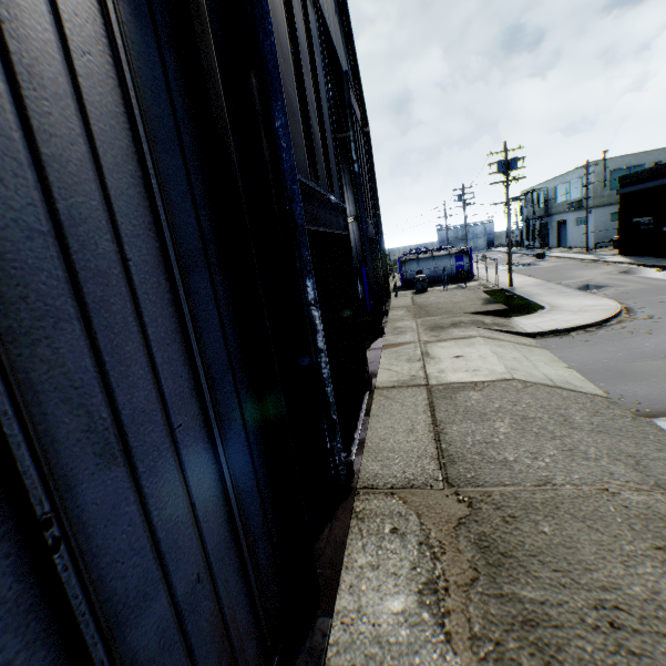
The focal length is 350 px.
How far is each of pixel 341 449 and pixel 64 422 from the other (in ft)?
15.5

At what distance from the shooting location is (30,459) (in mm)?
1439

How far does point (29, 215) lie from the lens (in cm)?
154

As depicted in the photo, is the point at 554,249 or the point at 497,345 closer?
the point at 497,345

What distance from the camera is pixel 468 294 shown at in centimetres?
2318

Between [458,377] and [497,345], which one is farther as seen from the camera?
[497,345]

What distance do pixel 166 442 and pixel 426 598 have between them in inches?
143

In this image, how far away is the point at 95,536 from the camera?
168 centimetres

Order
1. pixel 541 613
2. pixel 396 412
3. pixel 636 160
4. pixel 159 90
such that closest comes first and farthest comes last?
pixel 159 90, pixel 541 613, pixel 396 412, pixel 636 160

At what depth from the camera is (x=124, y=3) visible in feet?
7.44

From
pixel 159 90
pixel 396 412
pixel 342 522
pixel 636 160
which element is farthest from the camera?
pixel 636 160

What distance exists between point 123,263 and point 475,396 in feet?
27.8

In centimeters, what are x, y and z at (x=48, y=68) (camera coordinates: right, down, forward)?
(-138, -128, 170)

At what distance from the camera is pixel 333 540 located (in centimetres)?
499

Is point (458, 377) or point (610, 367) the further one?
point (610, 367)

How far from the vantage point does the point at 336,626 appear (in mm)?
3881

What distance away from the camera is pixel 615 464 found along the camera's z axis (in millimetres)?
5860

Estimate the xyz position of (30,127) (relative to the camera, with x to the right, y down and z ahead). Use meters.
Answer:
(-1.36, -0.92, 1.58)

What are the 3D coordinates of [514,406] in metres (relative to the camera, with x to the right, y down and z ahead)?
(4.09, 1.65, 8.02)

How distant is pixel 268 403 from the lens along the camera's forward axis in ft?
11.3

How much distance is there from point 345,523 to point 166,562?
144 inches

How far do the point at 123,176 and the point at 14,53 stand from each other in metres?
0.65

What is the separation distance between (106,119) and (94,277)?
3.15 feet
